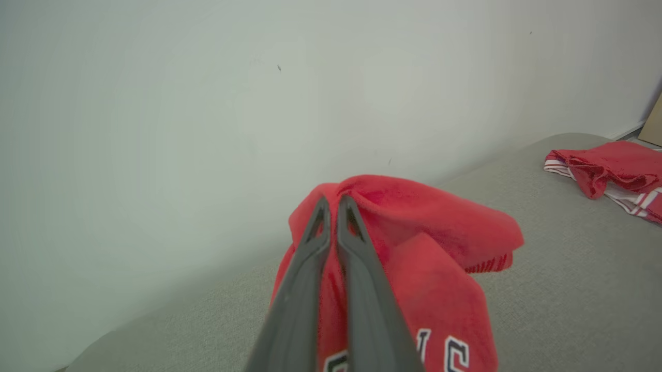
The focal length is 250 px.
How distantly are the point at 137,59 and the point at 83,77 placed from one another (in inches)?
2.65

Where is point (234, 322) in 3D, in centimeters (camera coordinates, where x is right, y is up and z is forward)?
(-12.0, -15.6, 30.3)

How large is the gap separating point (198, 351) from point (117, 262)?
0.783 ft

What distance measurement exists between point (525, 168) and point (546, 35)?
336 mm

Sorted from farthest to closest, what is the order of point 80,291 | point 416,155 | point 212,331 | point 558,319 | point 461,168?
point 461,168 → point 416,155 → point 80,291 → point 212,331 → point 558,319

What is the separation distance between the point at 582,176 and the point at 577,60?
493mm

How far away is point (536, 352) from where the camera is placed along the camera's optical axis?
0.734 feet

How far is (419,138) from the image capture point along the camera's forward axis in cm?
53.2

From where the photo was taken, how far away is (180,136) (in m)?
0.356

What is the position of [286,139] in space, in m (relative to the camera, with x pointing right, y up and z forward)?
(-0.075, 0.097, 0.420)

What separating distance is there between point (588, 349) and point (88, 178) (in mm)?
617

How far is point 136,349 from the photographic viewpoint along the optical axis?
0.305 m

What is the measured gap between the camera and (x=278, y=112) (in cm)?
39.6

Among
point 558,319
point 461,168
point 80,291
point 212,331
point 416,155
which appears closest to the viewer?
point 558,319

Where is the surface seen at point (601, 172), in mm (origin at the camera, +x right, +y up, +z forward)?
(404, 36, 349)

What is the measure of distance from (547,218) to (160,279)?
2.116 feet

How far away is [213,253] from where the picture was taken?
1.507 feet

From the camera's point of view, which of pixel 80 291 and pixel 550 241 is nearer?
pixel 550 241

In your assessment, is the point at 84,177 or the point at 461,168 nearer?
the point at 84,177

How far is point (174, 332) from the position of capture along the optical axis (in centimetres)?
31.2

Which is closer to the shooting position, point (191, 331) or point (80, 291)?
point (191, 331)

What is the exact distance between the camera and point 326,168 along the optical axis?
47.6 centimetres

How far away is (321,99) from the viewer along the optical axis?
41.4 cm
